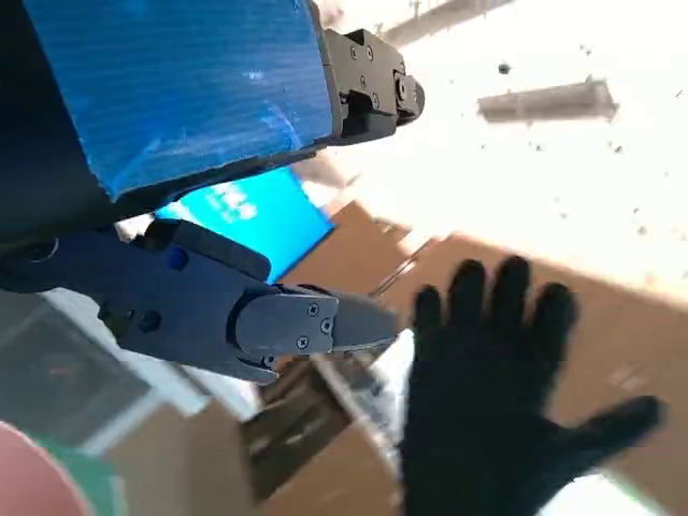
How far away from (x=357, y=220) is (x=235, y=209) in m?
2.847

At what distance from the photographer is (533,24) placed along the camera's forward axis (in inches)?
99.97

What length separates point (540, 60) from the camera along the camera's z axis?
8.744 ft

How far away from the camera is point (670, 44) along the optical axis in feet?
6.824

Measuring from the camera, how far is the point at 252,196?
1233 mm

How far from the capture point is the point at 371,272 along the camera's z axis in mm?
3853

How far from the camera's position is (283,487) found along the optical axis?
104.14 inches

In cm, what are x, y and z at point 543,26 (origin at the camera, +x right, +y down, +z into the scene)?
(120.6, -140.9, 250.9)

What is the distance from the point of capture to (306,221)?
133.7 centimetres

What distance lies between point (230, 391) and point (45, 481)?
0.755 metres

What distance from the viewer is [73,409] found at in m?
1.068

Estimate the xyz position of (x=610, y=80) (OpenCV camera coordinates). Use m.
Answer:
(1.547, -1.046, 2.415)

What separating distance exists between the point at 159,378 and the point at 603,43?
273.8cm

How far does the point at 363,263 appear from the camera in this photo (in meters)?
3.873

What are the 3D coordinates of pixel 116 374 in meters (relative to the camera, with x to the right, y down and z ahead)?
(-0.599, 0.302, 1.109)
